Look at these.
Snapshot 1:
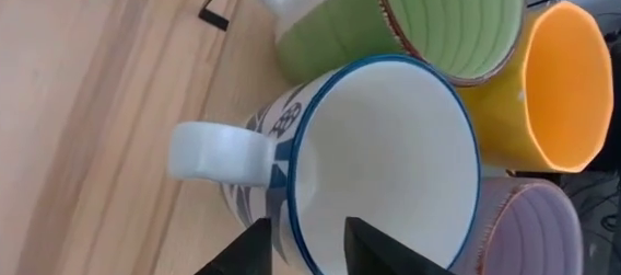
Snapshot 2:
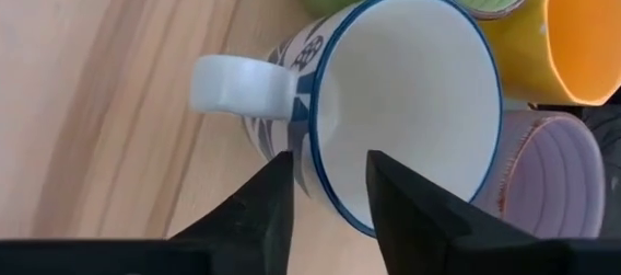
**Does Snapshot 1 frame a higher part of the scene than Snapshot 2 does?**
yes

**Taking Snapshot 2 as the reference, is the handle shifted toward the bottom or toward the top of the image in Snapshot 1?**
toward the bottom

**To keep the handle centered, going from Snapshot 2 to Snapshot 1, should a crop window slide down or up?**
down

